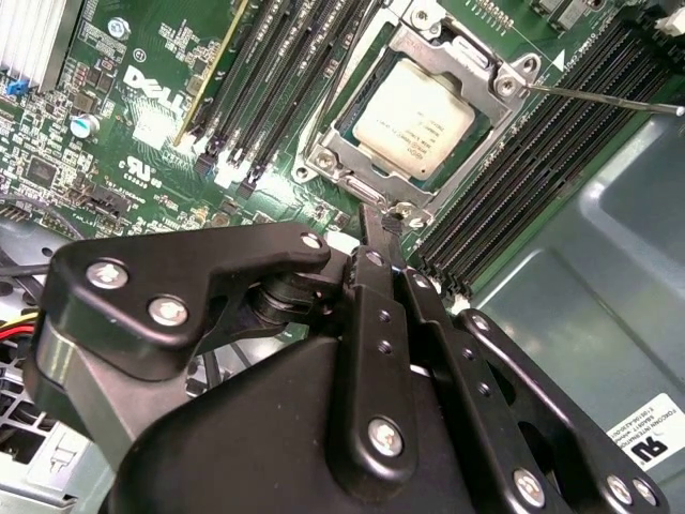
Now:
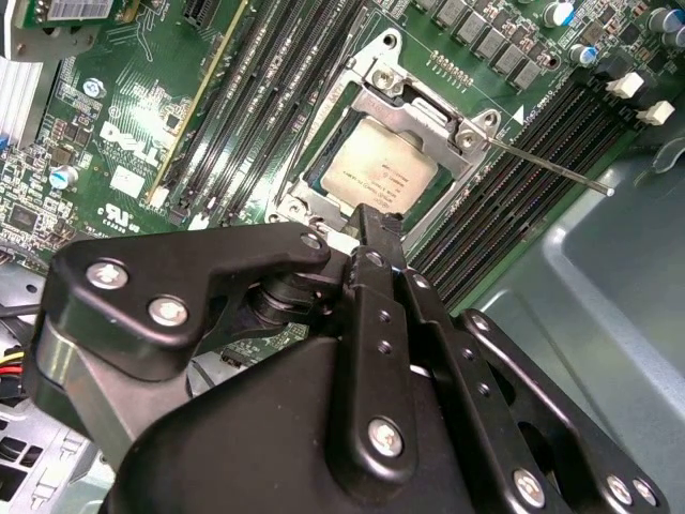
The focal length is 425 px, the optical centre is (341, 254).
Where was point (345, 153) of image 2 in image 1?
[379, 100]
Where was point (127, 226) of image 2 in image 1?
[149, 181]
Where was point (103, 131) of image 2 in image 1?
[127, 76]
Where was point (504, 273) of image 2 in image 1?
[537, 233]
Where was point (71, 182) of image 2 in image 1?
[92, 131]
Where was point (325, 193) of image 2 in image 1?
[357, 143]
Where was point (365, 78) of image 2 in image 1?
[402, 18]
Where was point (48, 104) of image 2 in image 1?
[70, 46]
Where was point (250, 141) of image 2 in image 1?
[280, 88]
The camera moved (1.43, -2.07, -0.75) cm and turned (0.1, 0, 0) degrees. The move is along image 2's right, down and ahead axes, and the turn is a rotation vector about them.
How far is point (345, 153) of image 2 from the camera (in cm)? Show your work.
Same point in image 1: (379, 100)
Lens distortion: small
With the camera's turn undone = (379, 100) rotated by (-0.1, 0, 0) degrees = (379, 101)
Shift in y = 101 - 153 = -52 px
Pixels from centre = 101 - 254 = -153 px
Depth = (focal length * move down - pixels from centre * move ahead) / shift = (425 * (-2.07) - (-153) * (-0.75)) / (-52) = (-879.75 - 114.75) / (-52) = -994.5 / (-52) = 19.1 cm
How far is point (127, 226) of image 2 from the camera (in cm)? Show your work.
Same point in image 1: (149, 181)
Lens distortion: small
With the camera's turn undone = (149, 181) rotated by (-0.1, 0, 0) degrees = (149, 182)
Shift in y = 182 - 226 = -44 px
Pixels from centre = 182 - 254 = -72 px
Depth = (focal length * move down - pixels from centre * move ahead) / shift = (425 * (-2.07) - (-72) * (-0.75)) / (-44) = (-879.75 - 54) / (-44) = -933.75 / (-44) = 21.2 cm
